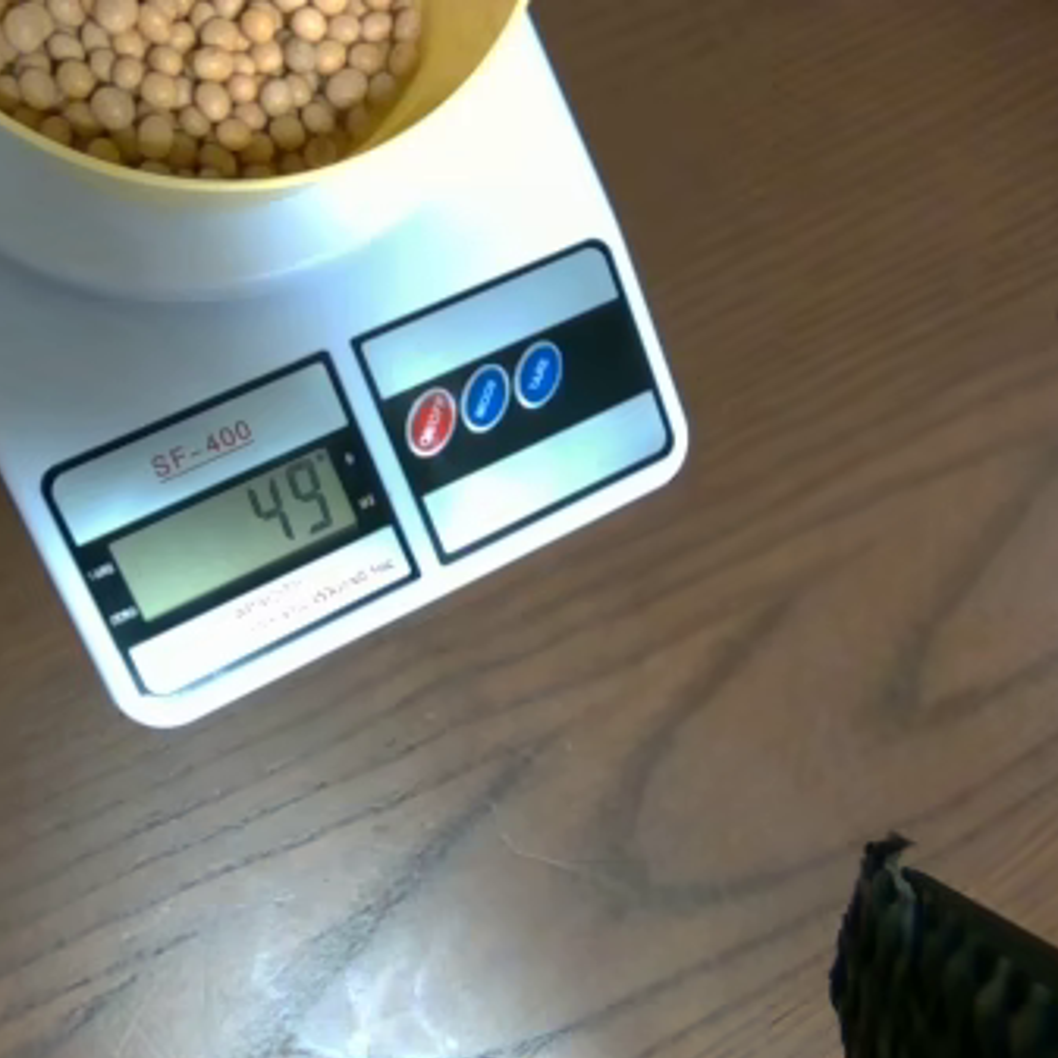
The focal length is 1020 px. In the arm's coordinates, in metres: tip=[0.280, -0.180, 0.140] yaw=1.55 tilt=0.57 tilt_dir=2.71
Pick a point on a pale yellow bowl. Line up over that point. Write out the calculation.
Pale yellow bowl: at (437, 76)
Spot straight below the gripper: (217, 747)
Offset right in the image ≈ 0.030 m
Offset up in the image ≈ 0.127 m
Image right, in the arm's axes = (cos(yaw), sin(yaw)) = (cos(1.55), sin(1.55)) = (0.021, 1.000)
Image up, in the arm's axes = (-sin(yaw), cos(yaw)) = (-1.000, 0.021)
Move = offset right · image right + offset up · image up = 0.030 · (0.021, 1.000) + 0.127 · (-1.000, 0.021) = (-0.126, 0.033) m
New position = tip + move = (0.280, -0.180) + (-0.126, 0.033) = (0.154, -0.147) m
Distance to move = √((-0.126)² + 0.033²) = 0.130 m
Lined up before moving (within 0.02 m)? 0.130 ≥ 0.02, so no
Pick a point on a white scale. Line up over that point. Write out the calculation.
White scale: at (318, 394)
Spot straight below the gripper: (217, 747)
Offset right in the image ≈ 0.018 m
Offset up in the image ≈ 0.079 m
Image right, in the arm's axes = (cos(yaw), sin(yaw)) = (cos(1.55), sin(1.55)) = (0.021, 1.000)
Image up, in the arm's axes = (-sin(yaw), cos(yaw)) = (-1.000, 0.021)
Move = offset right · image right + offset up · image up = 0.018 · (0.021, 1.000) + 0.079 · (-1.000, 0.021) = (-0.079, 0.020) m
New position = tip + move = (0.280, -0.180) + (-0.079, 0.020) = (0.201, -0.160) m
Distance to move = √((-0.079)² + 0.020²) = 0.081 m
Lined up before moving (within 0.02 m)? 0.081 ≥ 0.02, so no
